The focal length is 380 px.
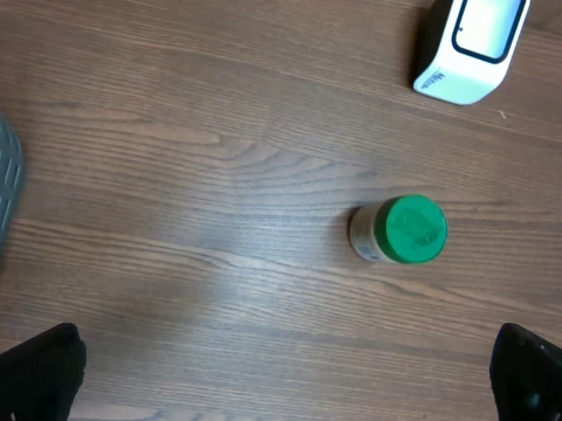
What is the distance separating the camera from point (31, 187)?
361 mm

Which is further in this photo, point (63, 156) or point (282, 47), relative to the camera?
point (282, 47)

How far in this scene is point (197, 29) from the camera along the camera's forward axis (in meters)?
0.417

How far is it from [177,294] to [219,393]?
4.33 inches

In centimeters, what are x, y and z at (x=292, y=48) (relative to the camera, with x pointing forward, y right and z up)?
(44.2, 1.2, 18.8)

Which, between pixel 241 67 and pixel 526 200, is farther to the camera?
pixel 526 200

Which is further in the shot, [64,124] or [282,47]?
[282,47]

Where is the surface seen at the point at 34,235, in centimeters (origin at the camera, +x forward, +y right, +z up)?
(35.7, -23.8, -2.4)

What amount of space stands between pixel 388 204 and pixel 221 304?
19.5 cm

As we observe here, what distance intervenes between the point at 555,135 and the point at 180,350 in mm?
549

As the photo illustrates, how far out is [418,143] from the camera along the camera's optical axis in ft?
1.535

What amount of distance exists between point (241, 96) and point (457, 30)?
0.244 meters

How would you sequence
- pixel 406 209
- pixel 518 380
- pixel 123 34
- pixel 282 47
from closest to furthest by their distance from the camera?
1. pixel 518 380
2. pixel 406 209
3. pixel 123 34
4. pixel 282 47

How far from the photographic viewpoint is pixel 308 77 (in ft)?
1.452

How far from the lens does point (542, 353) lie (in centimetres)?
7.7

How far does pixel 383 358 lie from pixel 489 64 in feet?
1.142

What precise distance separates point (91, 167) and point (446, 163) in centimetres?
40.7

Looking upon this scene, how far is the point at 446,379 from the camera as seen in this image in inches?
17.47

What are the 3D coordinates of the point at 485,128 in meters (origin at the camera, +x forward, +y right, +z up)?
(0.494, 0.262, 0.106)

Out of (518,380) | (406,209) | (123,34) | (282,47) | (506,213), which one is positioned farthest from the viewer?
(506,213)

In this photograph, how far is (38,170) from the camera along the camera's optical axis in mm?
364

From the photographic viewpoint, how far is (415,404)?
0.432m

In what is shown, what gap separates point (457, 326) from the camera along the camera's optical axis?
0.454 metres
